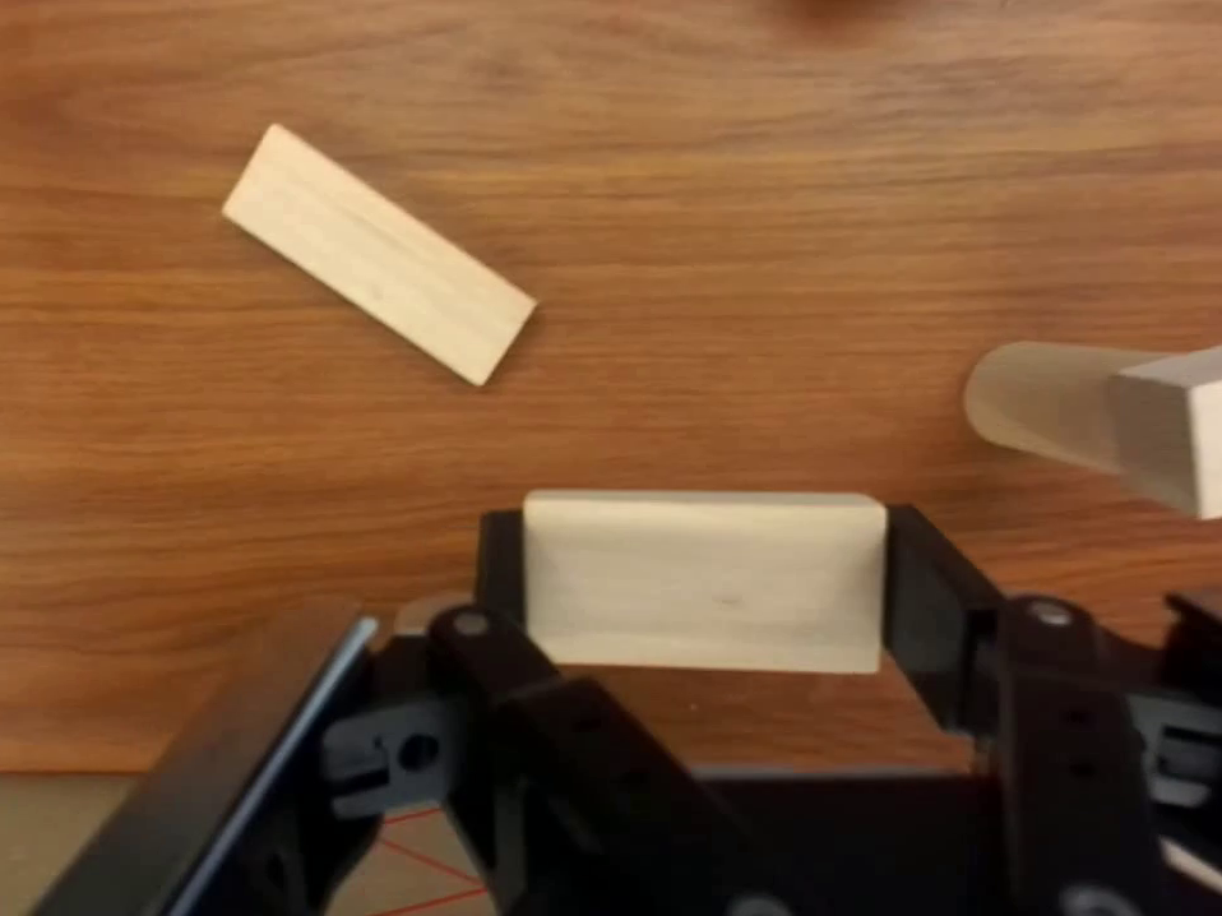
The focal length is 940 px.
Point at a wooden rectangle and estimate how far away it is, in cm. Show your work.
Pixel: (313, 212)
Edges: (247, 167), (508, 346)
Size in the image = √((508 − 247)² + (346 − 167)²) = 316 px
True size ≈ 8.9 cm
Distance from the camera = focal length × true size ÷ size in the image = 940 × 8.9 ÷ 316 = 26.5 cm
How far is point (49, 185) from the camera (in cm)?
28.6
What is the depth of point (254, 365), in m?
0.294
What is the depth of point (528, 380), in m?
0.294
